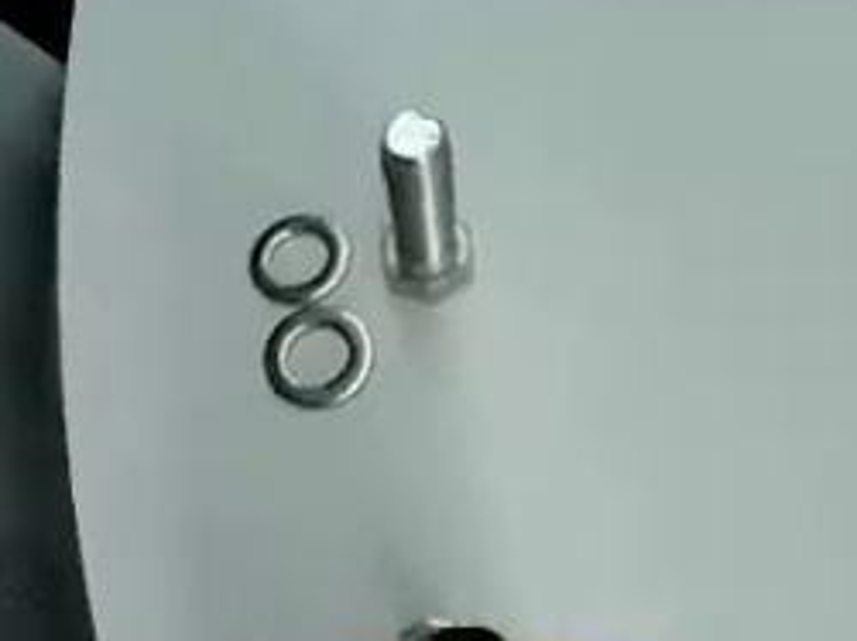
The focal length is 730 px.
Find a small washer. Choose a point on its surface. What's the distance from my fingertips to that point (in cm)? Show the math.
Where the fingertips would meet: at (496, 639), depth ≈ 12.8 cm
Small washer: at (303, 227), depth ≈ 26.0 cm
Forward = object depth - fingertip depth = 26.0 - 12.8 = 13.2 cm
Right of the fingertips ≈ -5.9 cm
Down from the fingertips ≈ -9.7 cm
Straight-line distance = √(forward² + right² + down²) = √(13.2² + (-5.9)² + (-9.7)²) = 17.4 cm
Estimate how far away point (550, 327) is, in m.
0.24
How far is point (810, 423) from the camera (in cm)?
22.1
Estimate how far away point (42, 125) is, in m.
0.30
